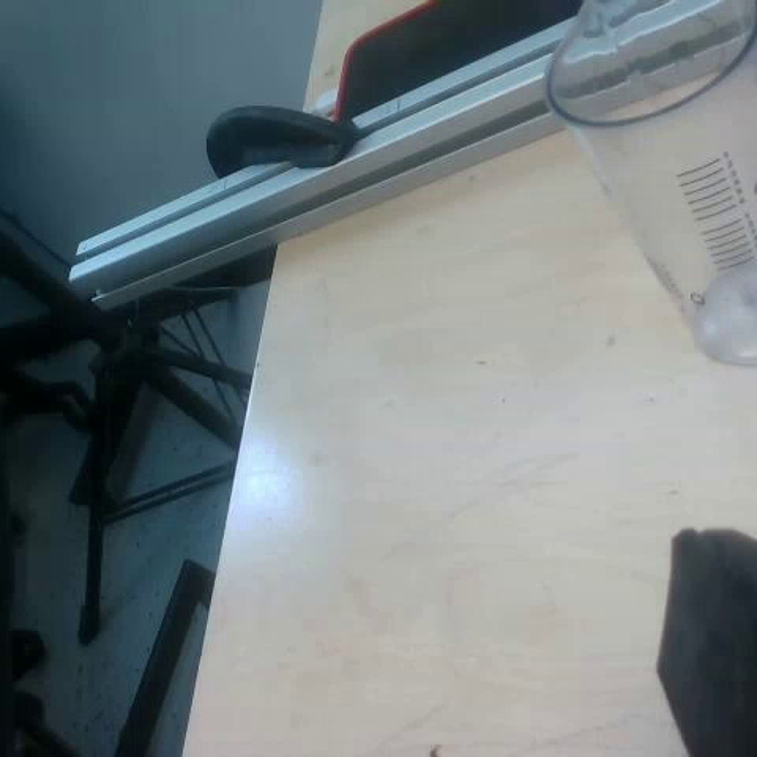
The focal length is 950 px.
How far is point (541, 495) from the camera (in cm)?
31.5
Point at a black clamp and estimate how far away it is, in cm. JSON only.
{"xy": [270, 139], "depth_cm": 45.3}
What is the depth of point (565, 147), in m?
0.39
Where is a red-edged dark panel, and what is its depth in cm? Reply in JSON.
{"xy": [442, 40], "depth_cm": 46.1}
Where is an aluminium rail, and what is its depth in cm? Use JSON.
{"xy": [379, 156], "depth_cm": 43.0}
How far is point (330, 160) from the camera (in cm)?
44.0
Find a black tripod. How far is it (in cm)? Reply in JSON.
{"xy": [98, 473], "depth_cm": 170.4}
